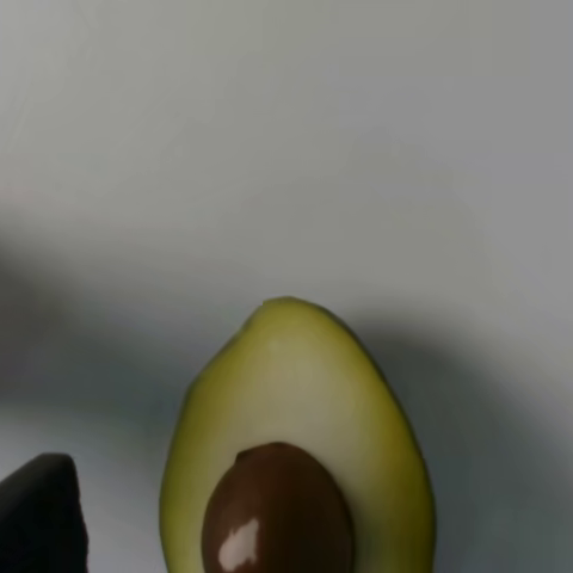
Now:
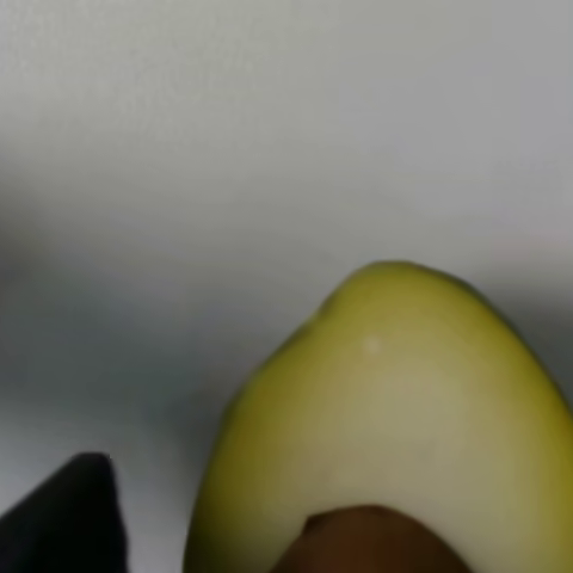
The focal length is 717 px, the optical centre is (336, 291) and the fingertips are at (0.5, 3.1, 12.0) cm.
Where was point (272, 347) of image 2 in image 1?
[216, 351]
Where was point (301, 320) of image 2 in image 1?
[232, 333]
